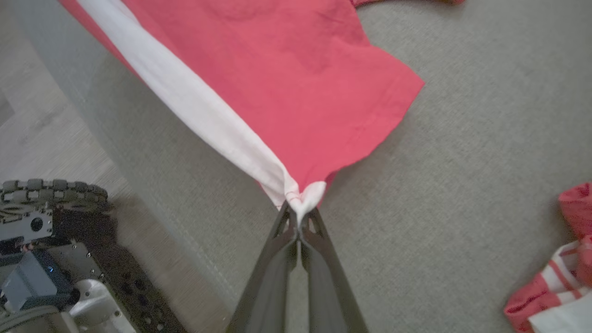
1. what depth is the surface at (426,14) at
[millimeters]
184mm
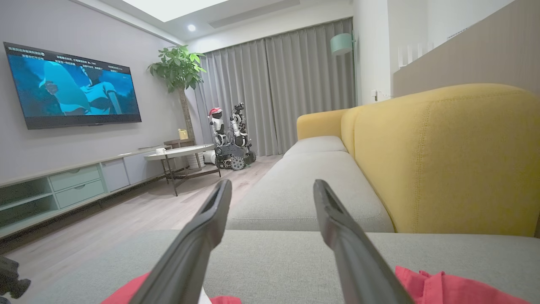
2. what depth is the yellow backrest at (443,160) at
[millimeters]
500mm
